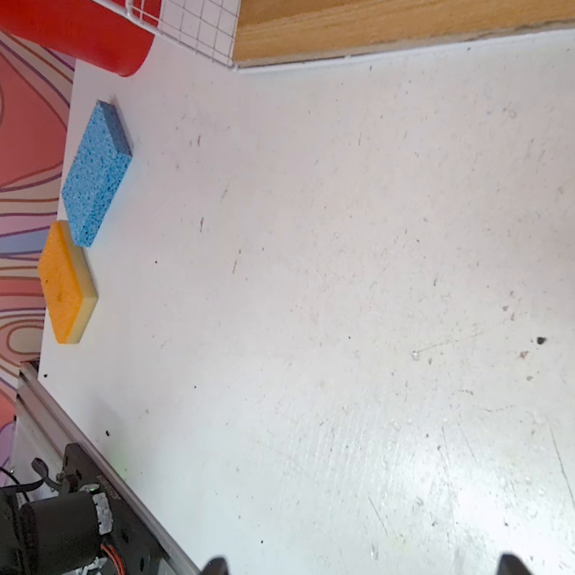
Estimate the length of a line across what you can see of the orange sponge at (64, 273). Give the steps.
Real size ~ 12.3 cm
Edges: (51, 225), (81, 336)
Size in the image = sqrt((81 - 51)**2 + (336 - 225)**2) = 115 px
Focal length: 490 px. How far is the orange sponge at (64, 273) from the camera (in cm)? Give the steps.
Depth = focal length * real size / size in the image = 490 * 12.3 / 115 = 52.4 cm
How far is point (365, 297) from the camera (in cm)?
26.8
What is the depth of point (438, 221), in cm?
23.9
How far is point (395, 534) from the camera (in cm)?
24.8
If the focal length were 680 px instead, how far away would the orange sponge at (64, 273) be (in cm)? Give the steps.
Depth = focal length * real size / size in the image = 680 * 12.3 / 115 = 72.7 cm
